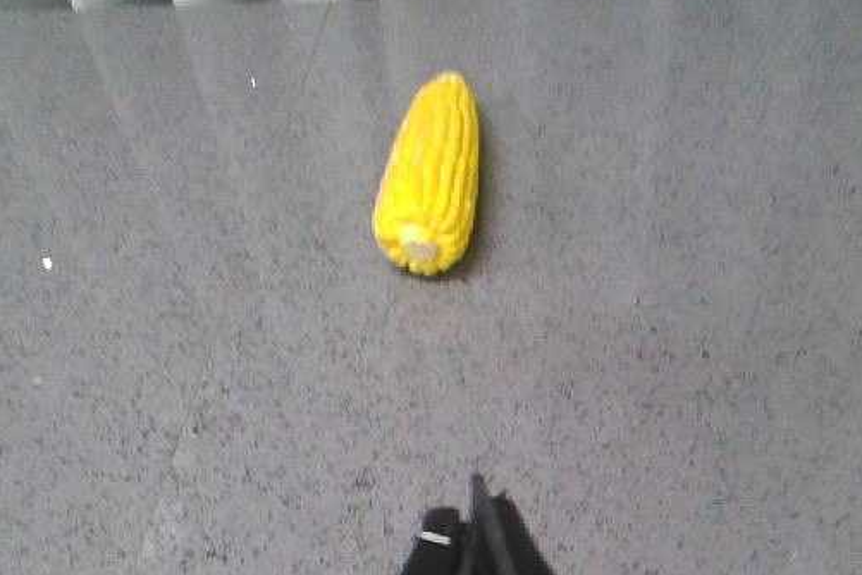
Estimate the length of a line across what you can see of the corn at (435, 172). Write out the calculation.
Real size ~ 4.9 cm
Endpoints: (388, 160), (476, 183)
Size in pixels = sqrt((476 - 388)**2 + (183 - 160)**2) = 91 px
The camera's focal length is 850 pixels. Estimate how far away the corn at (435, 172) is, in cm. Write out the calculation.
Depth = focal length * real size / size in pixels = 850 * 4.9 / 91 = 45.8 cm
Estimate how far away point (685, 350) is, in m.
0.399
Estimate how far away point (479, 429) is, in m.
0.372
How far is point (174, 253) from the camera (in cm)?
47.0
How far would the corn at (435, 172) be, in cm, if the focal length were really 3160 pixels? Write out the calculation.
Depth = focal length * real size / size in pixels = 3160 * 4.9 / 91 = 170.2 cm
